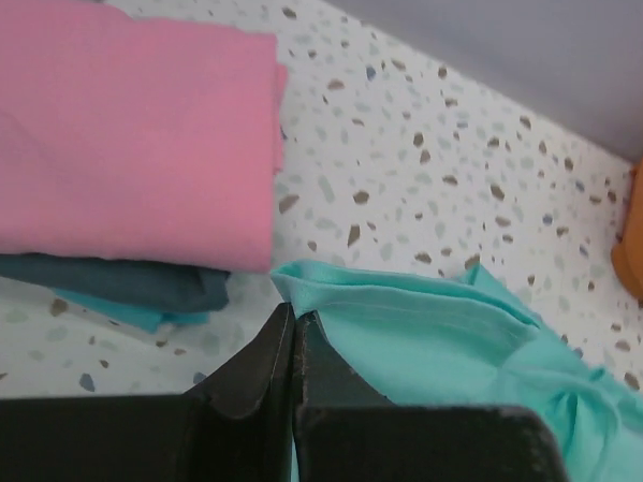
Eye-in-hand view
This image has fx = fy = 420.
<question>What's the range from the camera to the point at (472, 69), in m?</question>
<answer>Close to 0.556 m.</answer>
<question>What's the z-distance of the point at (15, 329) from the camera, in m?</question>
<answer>Around 0.324 m.</answer>
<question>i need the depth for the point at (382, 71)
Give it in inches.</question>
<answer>Close to 20.4 in.</answer>
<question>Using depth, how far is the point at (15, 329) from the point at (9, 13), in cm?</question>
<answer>Close to 24.1 cm.</answer>
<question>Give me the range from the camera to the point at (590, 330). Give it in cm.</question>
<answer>Approximately 45.9 cm.</answer>
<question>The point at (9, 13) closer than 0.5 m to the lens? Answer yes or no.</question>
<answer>Yes</answer>
